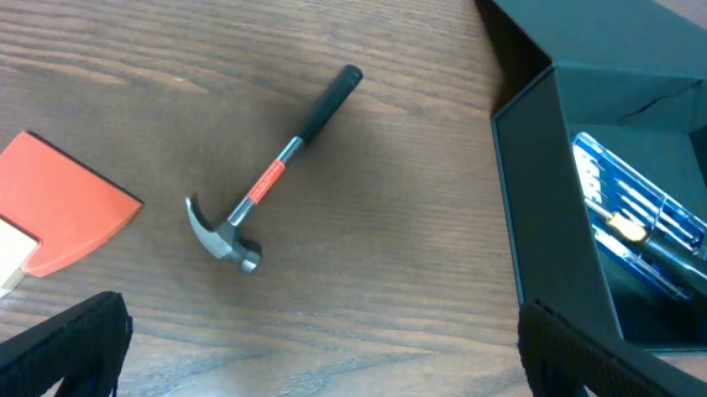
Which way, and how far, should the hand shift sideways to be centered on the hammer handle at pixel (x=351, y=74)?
Right 0.8 in
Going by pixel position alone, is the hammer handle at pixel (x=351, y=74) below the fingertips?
No
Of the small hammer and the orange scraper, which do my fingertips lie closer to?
The small hammer
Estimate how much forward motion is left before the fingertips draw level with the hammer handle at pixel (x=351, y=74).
10.3 in
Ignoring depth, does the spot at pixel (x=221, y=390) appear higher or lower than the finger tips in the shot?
Lower
